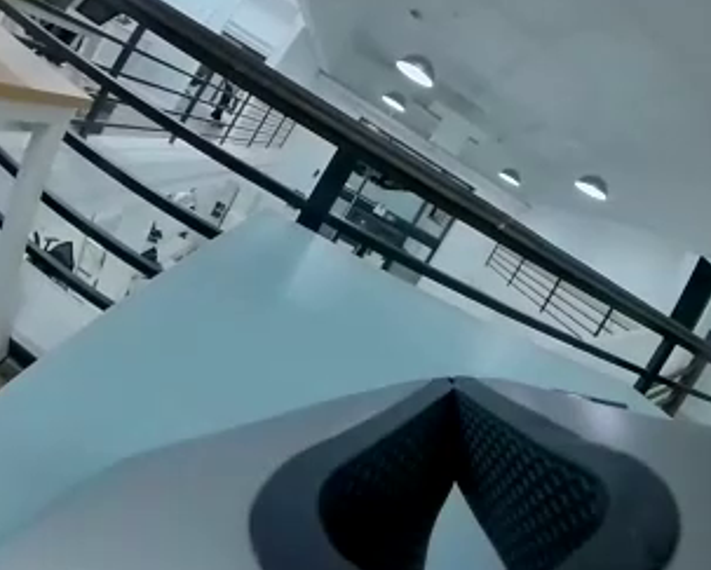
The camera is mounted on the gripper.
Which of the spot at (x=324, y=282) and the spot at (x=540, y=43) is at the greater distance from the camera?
spot at (x=540, y=43)
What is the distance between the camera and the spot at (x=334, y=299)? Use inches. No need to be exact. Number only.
22
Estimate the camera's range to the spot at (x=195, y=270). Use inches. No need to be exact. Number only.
16
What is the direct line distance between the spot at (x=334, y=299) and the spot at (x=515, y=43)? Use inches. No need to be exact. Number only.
168
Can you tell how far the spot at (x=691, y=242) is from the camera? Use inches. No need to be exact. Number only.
144
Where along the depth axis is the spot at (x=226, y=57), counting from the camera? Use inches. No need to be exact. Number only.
29
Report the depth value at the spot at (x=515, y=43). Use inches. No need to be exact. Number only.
126
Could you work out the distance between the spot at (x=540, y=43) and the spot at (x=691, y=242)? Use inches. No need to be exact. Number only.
145
